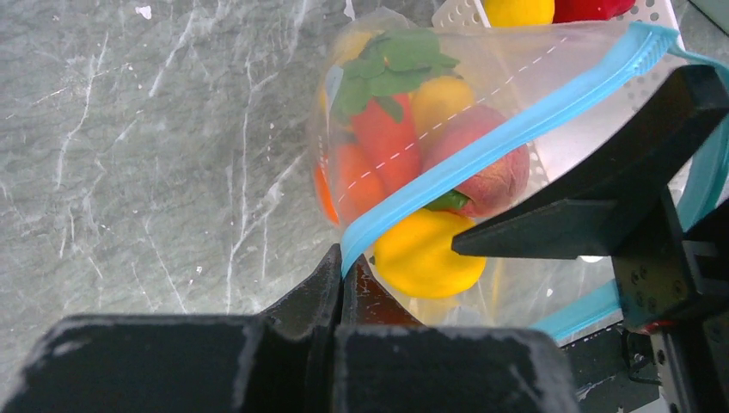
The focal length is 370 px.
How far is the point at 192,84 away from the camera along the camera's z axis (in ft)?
1.05

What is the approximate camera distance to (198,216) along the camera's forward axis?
0.33m

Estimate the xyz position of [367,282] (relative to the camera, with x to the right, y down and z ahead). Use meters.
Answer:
(0.001, 0.020, 0.103)

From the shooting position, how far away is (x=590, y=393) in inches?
18.33

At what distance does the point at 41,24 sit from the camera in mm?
287

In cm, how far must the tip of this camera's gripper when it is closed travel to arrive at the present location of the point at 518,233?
8.3

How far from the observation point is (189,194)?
32.4 centimetres

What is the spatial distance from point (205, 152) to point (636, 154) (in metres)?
0.31

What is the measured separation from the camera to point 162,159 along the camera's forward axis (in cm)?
31.6

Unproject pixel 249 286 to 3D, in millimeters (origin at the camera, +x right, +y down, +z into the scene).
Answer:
(-105, 71, 343)

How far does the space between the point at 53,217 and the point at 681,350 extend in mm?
408

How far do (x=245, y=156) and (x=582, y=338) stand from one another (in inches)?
17.90

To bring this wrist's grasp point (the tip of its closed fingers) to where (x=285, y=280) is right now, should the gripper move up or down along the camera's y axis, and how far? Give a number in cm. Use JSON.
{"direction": "down", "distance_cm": 5.1}

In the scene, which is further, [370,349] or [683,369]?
[683,369]

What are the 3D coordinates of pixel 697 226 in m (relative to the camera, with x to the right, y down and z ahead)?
(0.128, 0.007, 0.141)

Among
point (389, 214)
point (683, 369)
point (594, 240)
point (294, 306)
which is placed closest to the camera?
point (294, 306)

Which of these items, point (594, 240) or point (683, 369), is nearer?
point (683, 369)

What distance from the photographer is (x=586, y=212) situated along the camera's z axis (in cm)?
15.5

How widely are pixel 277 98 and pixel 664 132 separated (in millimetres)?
294

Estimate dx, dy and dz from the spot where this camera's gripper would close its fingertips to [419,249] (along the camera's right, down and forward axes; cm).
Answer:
(4.0, 0.7, 7.6)

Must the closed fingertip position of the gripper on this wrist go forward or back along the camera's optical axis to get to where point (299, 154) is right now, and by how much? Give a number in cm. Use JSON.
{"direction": "forward", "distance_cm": 20.0}

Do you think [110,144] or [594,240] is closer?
[594,240]

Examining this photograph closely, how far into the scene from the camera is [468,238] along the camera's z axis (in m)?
0.19

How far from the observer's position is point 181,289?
326 millimetres

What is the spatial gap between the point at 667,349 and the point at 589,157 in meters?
0.08

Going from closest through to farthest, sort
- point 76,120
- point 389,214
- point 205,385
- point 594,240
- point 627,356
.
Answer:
1. point 205,385
2. point 389,214
3. point 594,240
4. point 76,120
5. point 627,356

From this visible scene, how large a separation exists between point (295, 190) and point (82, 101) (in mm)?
186
